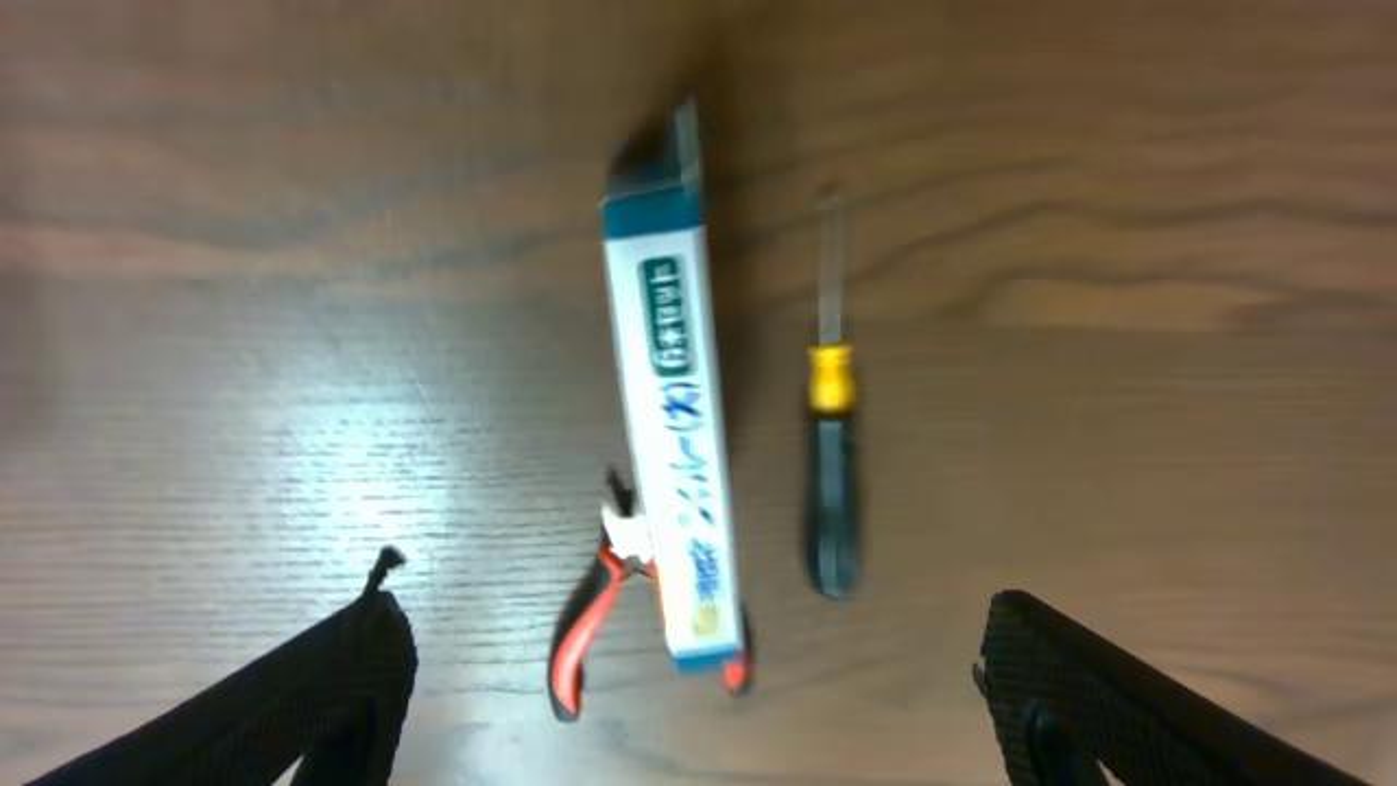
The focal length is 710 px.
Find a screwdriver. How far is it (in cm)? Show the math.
Position in the image: (832, 492)
Edge pixels: (831, 191), (831, 597)
Apparent span = 597 - 191 = 406 px
Actual span: about 14.7 cm
Distance from the camera = focal length * actual span / apparent span = 710 * 14.7 / 406 = 25.7 cm
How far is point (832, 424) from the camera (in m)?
0.248
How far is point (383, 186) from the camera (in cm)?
21.6
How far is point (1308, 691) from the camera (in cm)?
34.1
